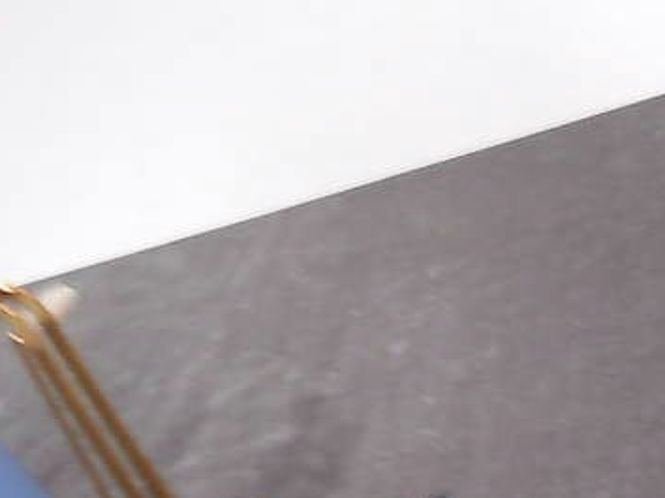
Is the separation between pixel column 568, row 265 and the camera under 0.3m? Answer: no
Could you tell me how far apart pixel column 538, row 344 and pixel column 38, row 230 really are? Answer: Roughly 0.567m.
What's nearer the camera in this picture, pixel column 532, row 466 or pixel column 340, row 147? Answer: Pixel column 532, row 466 is the nearer one.
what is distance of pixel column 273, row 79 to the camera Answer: The camera is 0.743m from pixel column 273, row 79.
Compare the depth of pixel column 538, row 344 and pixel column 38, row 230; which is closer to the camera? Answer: Pixel column 538, row 344, by the look of it.
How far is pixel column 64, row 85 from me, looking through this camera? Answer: Pixel column 64, row 85 sits about 0.780m away.
